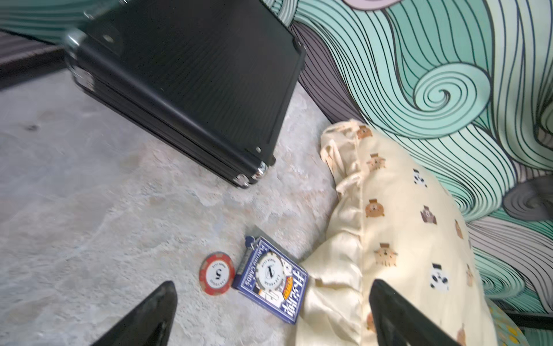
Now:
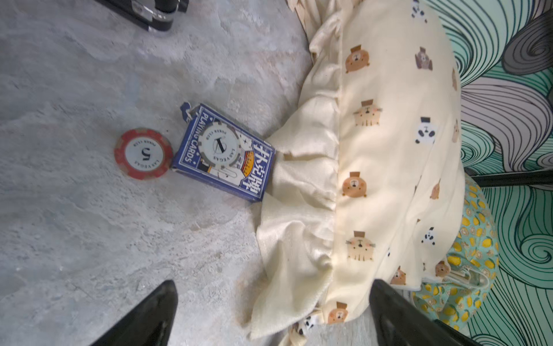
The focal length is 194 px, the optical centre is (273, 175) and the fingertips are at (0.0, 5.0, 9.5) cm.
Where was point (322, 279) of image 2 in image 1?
out of view
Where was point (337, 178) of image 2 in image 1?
[362, 310]
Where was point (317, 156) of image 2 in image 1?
[344, 286]
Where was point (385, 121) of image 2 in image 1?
[401, 264]
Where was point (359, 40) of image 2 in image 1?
[375, 196]
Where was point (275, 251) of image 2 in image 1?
out of view
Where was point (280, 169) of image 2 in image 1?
[311, 294]
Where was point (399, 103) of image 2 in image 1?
[411, 250]
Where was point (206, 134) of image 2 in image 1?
[262, 262]
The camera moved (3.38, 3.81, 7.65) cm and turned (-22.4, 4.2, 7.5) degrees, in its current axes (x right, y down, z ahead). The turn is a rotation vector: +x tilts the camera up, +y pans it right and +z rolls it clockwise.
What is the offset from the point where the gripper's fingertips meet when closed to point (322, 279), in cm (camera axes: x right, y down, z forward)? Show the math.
In image 1: out of view, so can't triangulate
Estimated depth ≈ 21.3 cm
Right of the camera ≈ 5.4 cm
Down from the camera ≈ 10.8 cm
From the fingertips = (right, down, depth) − fingertips = (5.4, 10.8, 21.3) − (0.0, 5.0, 9.5) = (5.4, 5.8, 11.8) cm
Between the fingers? no
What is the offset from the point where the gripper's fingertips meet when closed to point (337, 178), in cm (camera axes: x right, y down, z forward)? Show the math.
In image 1: (362, 310)
Lens distortion: small, but non-square pixels can throw off triangulation
Estimated depth ≈ 23.4 cm
Right of the camera = (x − centre x) × depth ÷ focal length = (337 − 273) × 23.4 ÷ 194 = 7.7 cm
Down from the camera = (y − centre y) × depth ÷ focal length = (178 − 175) × 23.4 ÷ 194 = 0.4 cm
From the fingertips = (right, down, depth) − fingertips = (7.7, 0.4, 23.4) − (0.0, 5.0, 9.5) = (7.7, -4.6, 13.9) cm
Between the fingers? no
